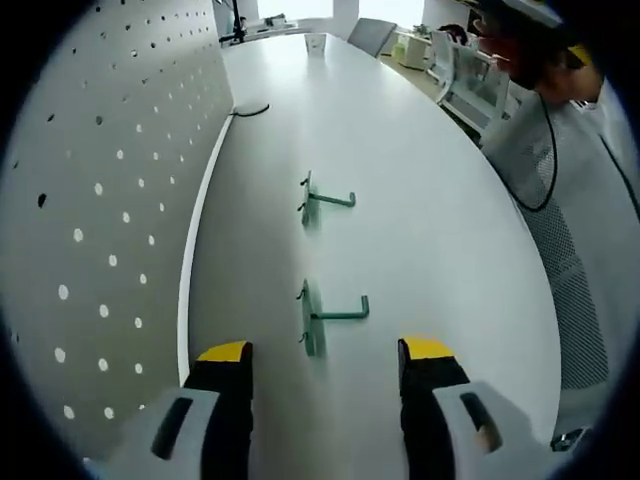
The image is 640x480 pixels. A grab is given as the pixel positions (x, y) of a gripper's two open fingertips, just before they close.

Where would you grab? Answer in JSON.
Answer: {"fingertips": [[289, 200], [324, 200]]}

